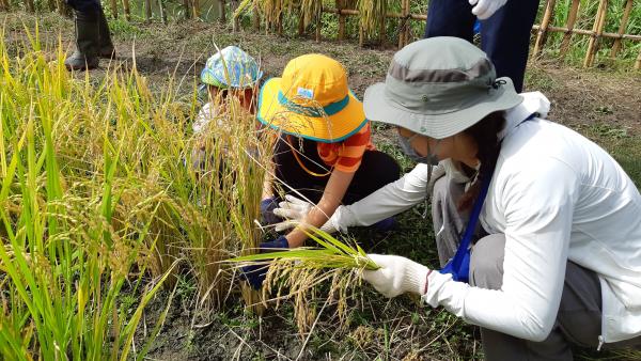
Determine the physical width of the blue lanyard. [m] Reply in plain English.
The physical width of the blue lanyard comes out to 0.02 m.
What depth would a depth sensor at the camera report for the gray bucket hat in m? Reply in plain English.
In this image, the depth of the gray bucket hat is roughly 1.83 m.
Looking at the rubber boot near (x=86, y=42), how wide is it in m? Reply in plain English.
The estimated width of the rubber boot near (x=86, y=42) is 0.11 m.
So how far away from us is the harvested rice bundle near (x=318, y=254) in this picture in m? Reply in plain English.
Relative to the camera, the harvested rice bundle near (x=318, y=254) sits at a depth of 1.90 m.
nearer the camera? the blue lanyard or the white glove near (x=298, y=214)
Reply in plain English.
Of the blue lanyard and the white glove near (x=298, y=214), the shallower in depth is the blue lanyard.
